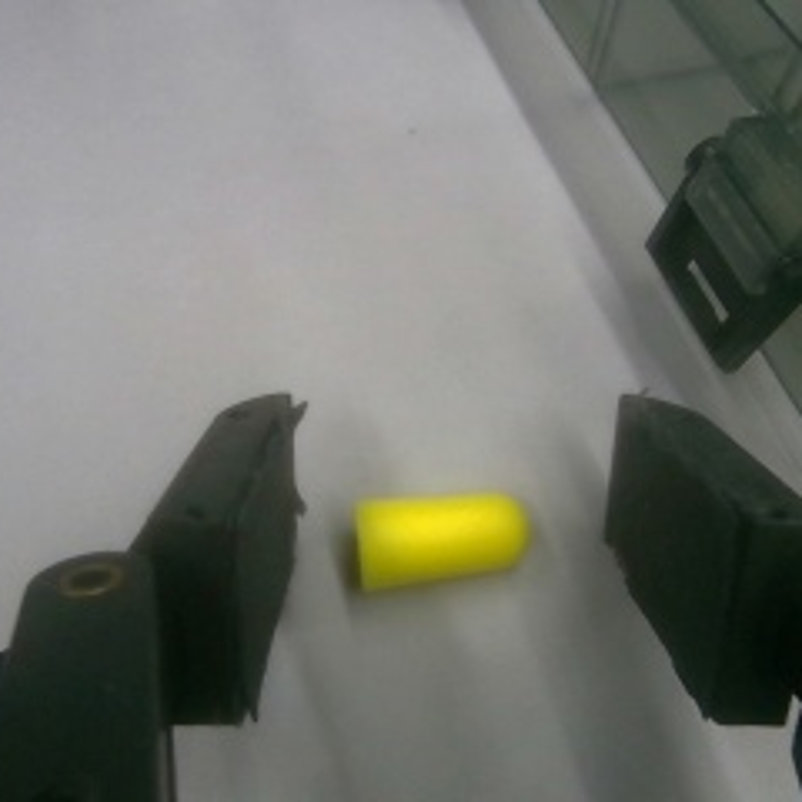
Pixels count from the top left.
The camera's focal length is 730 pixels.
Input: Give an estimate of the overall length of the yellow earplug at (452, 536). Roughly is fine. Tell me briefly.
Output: Along its longest axis, the yellow earplug at (452, 536) measures 2 centimetres.
